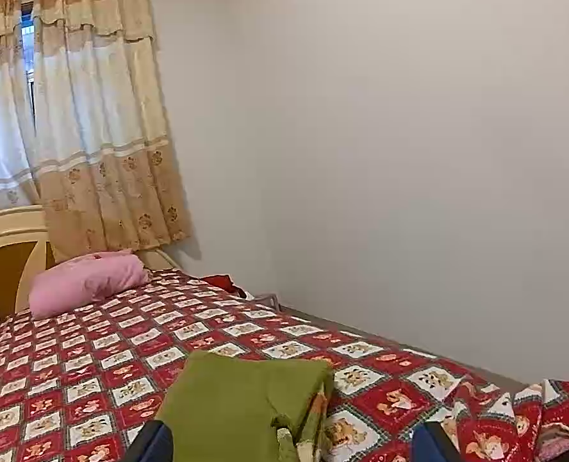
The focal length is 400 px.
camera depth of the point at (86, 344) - 839 mm.
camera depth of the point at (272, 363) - 444 mm.
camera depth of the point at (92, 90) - 1701 mm.
